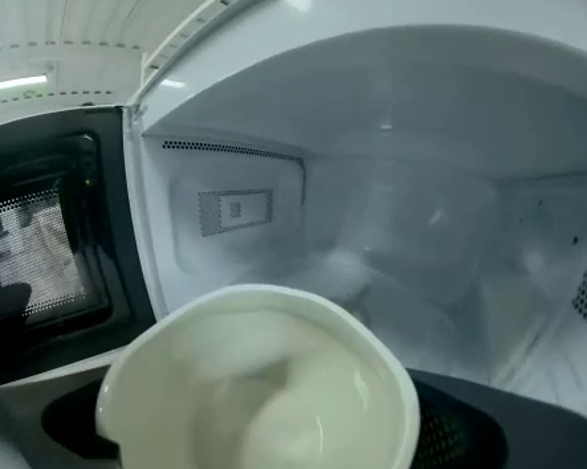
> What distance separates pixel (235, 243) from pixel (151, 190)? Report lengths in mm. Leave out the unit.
142
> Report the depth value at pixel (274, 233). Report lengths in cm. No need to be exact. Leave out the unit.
34
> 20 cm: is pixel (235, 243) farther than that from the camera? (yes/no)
yes
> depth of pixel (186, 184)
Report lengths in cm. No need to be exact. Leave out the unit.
18
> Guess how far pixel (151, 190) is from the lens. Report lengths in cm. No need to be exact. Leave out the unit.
15
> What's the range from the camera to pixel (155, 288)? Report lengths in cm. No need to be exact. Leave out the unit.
17
